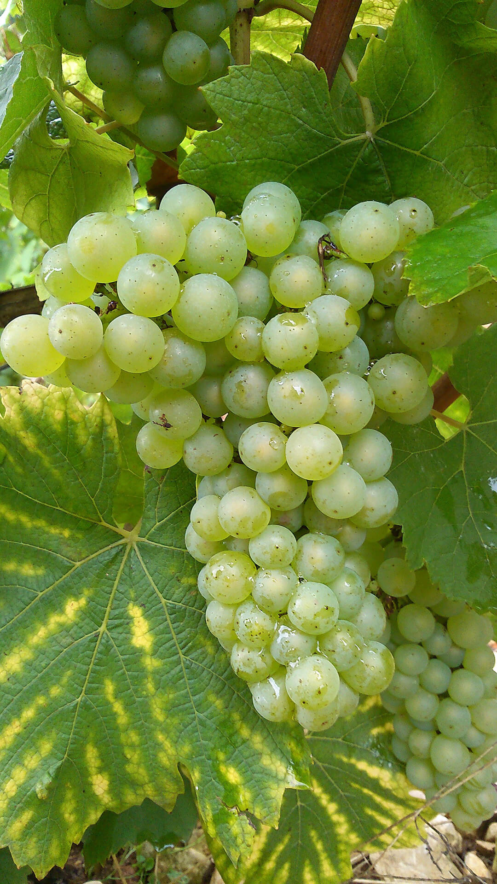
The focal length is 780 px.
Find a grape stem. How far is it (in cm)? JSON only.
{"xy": [123, 127], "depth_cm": 21.6}
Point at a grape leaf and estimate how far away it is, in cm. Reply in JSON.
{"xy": [67, 175], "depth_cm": 20.9}
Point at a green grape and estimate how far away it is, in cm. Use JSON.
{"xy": [101, 246], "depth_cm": 15.2}
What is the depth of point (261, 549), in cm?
16.7
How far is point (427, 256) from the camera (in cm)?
15.9
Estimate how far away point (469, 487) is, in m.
0.211
